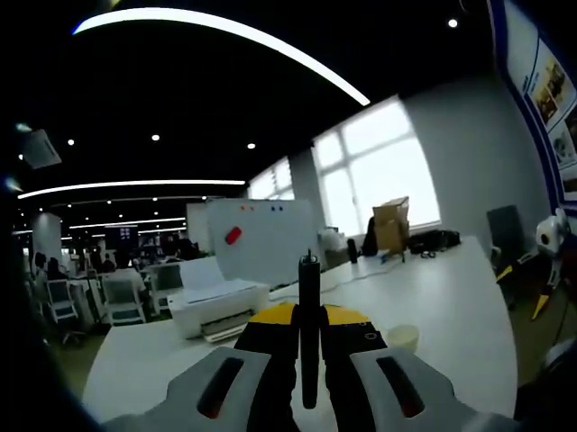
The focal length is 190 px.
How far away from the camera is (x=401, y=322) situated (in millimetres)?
461

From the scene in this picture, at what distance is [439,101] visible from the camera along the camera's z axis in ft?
5.138

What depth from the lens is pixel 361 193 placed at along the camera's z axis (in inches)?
104.70

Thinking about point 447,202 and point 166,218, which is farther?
point 166,218

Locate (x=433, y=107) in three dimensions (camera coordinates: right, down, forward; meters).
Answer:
(1.591, -1.354, 1.659)

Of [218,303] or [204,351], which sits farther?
[218,303]

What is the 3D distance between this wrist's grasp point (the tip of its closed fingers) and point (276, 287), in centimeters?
118.0

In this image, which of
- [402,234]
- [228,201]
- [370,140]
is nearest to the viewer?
[228,201]

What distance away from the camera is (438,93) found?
153.5 cm

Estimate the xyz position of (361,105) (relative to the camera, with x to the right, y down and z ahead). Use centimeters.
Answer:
(84.6, -164.1, 237.6)

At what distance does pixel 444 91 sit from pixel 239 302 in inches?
112.74

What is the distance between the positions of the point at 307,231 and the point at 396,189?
4.792 feet

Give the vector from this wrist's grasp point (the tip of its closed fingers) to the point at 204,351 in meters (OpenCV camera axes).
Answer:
(-0.323, 0.387, 0.310)

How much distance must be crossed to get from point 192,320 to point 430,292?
0.910 m

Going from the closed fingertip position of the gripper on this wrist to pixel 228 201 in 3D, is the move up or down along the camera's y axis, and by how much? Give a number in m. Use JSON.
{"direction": "up", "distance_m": 0.146}

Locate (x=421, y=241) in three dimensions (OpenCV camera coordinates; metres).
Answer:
(0.937, 0.201, 1.313)

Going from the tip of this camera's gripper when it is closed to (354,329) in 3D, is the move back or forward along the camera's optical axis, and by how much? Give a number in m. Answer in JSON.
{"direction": "back", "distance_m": 0.050}

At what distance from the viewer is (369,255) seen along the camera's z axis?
5.829ft

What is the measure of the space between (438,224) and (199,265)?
2.360m

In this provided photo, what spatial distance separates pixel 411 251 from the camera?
1287mm

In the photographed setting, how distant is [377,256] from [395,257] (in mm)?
179

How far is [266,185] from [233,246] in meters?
3.553

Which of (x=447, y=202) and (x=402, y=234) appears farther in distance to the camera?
(x=447, y=202)

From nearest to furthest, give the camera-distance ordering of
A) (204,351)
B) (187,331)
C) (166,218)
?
1. (204,351)
2. (187,331)
3. (166,218)

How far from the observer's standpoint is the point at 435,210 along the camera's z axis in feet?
6.208

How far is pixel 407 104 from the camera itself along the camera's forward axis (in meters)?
1.910

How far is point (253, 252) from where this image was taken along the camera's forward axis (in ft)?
3.781
